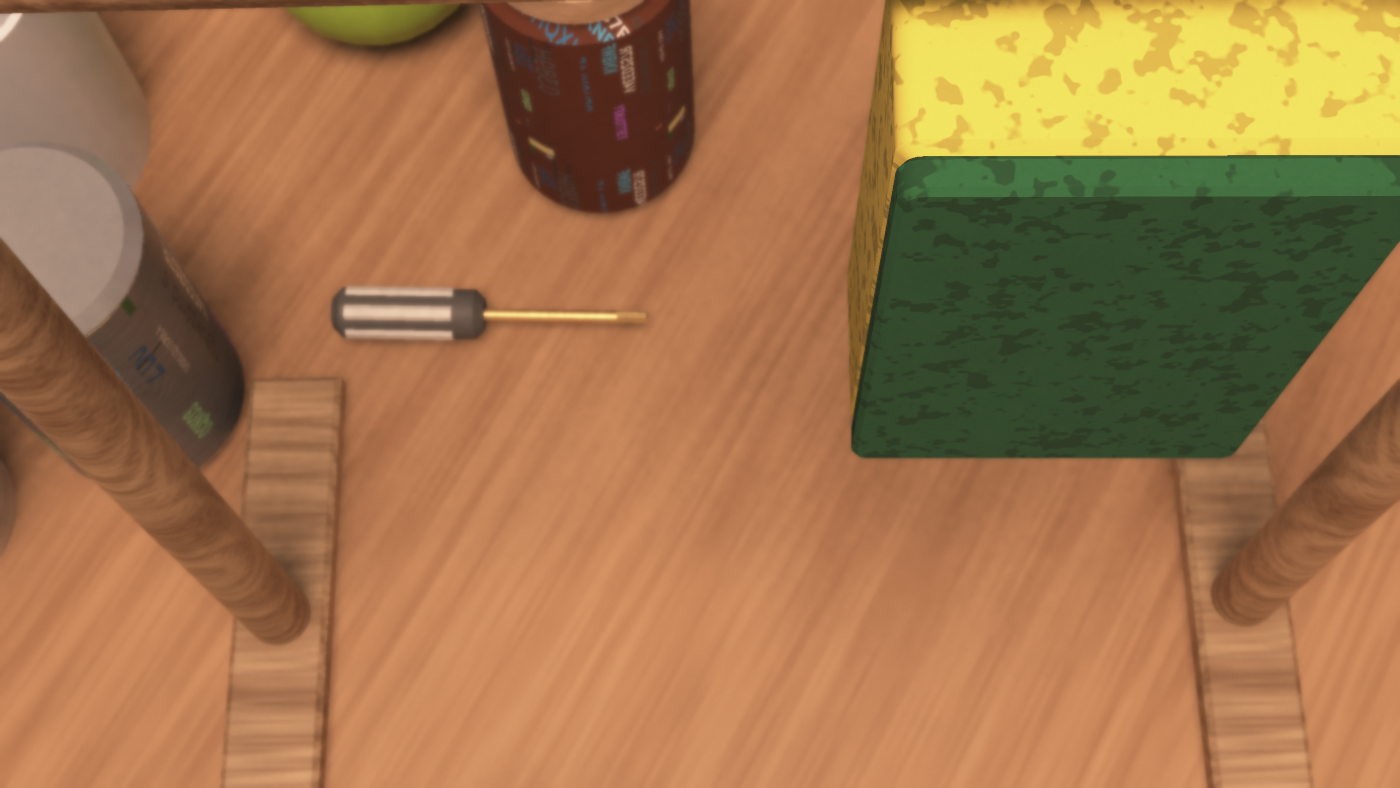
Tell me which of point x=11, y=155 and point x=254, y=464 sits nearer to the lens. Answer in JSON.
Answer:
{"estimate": "point x=11, y=155"}
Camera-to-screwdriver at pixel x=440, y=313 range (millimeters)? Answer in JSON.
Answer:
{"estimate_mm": 611}
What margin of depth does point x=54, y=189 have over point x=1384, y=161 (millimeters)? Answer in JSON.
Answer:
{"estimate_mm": 270}
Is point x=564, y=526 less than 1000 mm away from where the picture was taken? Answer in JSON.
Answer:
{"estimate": true}
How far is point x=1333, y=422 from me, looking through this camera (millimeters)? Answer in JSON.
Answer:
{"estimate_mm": 611}
